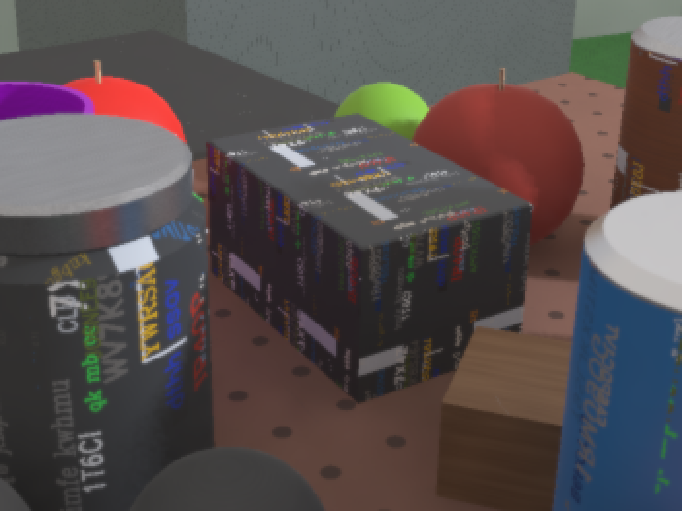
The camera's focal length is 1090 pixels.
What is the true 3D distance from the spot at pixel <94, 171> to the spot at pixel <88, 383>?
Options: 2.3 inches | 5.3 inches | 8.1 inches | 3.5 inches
2.3 inches
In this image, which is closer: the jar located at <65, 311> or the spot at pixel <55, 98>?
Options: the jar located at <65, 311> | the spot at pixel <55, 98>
the jar located at <65, 311>
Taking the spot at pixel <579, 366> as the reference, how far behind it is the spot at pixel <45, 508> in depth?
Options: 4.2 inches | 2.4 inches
2.4 inches
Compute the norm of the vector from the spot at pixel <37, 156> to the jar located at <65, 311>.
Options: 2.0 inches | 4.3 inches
2.0 inches
